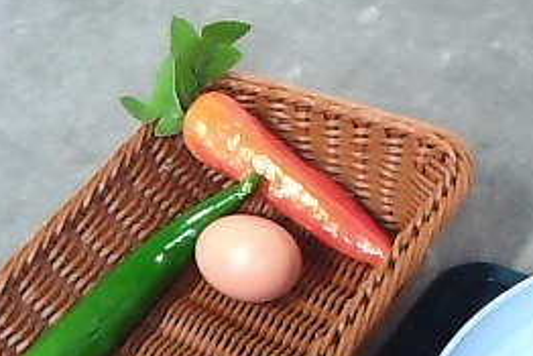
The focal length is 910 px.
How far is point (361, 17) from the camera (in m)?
0.646
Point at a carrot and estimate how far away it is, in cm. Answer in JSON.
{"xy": [283, 178], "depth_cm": 48.1}
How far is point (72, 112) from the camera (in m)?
0.658
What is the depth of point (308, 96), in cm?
49.7
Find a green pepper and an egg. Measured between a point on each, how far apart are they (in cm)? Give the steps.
Green pepper: pixel (114, 312), depth ≈ 47.0 cm
Egg: pixel (249, 257), depth ≈ 45.8 cm
Gap across the image ≈ 7.6 cm
Depth gap = 47.0 − 45.8 = 1.2 cm
Straight-line distance = √(gap across the image² + depth gap²) = √(7.6² + 1.2²) = 7.7 cm
